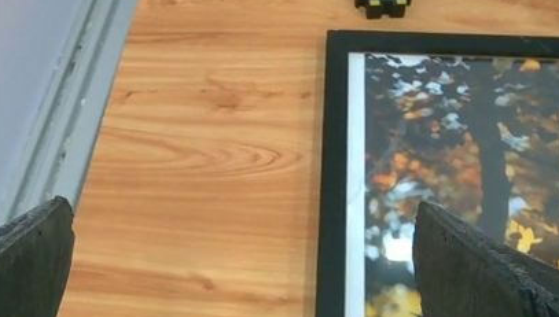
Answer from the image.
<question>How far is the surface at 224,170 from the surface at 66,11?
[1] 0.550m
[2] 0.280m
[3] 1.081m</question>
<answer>2</answer>
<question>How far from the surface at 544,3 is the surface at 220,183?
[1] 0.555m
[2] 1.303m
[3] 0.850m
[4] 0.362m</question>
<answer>4</answer>
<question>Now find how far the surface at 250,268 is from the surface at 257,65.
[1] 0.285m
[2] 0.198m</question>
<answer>2</answer>
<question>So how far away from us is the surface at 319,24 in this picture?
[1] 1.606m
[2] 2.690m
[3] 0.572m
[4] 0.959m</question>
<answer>3</answer>
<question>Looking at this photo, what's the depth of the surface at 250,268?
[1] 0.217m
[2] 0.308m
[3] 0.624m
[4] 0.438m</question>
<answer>4</answer>
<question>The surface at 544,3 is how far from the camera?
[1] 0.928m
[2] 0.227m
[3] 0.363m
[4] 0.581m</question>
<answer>4</answer>
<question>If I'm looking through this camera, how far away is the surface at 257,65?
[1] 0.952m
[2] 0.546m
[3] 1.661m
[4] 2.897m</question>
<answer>2</answer>
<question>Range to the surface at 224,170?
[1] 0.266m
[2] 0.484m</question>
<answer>2</answer>
